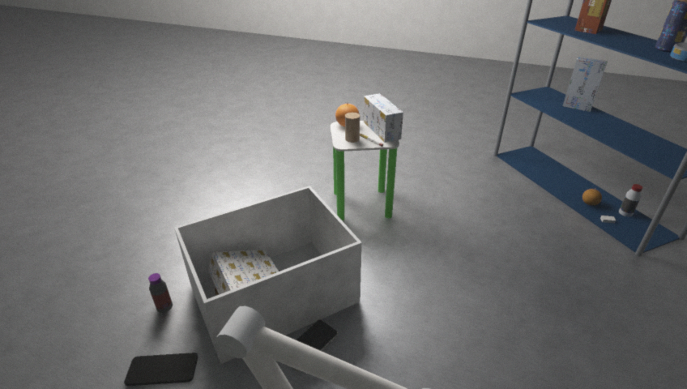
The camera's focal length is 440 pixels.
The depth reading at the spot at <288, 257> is 137.8 cm.
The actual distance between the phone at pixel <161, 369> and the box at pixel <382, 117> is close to 92.2 cm.
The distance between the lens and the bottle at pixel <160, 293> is 116.3 cm.
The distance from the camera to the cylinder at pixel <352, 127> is 136.9 cm.
